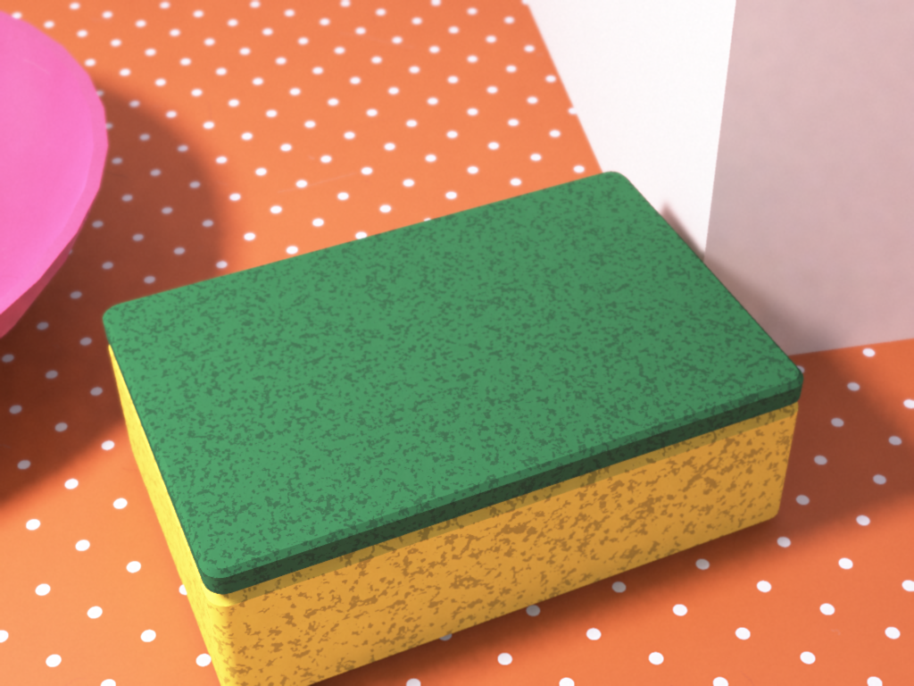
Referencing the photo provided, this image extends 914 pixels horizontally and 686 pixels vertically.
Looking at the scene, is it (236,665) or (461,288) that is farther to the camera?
(461,288)

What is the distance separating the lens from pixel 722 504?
0.277 m

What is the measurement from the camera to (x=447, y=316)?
10.94 inches

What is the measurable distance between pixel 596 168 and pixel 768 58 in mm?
108

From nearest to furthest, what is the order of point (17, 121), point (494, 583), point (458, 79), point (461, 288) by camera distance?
point (494, 583)
point (461, 288)
point (17, 121)
point (458, 79)

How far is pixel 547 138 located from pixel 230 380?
0.492ft

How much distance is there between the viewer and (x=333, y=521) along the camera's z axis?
0.240m

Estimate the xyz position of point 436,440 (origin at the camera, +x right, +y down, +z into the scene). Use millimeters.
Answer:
(-3, 17, 254)

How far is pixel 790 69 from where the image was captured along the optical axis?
10.81 inches

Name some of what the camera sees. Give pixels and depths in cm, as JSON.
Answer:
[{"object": "sponge", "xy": [445, 424], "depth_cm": 25.7}]

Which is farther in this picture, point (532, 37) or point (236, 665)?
point (532, 37)

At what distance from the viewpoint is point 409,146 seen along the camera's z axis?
0.386 meters

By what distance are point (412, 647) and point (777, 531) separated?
0.246 feet

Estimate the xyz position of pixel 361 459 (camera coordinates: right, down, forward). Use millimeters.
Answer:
(-16, 20, 251)

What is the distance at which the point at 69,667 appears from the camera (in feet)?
0.870

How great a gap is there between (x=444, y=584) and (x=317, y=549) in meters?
0.029

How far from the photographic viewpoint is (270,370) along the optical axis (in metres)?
0.268

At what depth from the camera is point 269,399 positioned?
26.2 centimetres
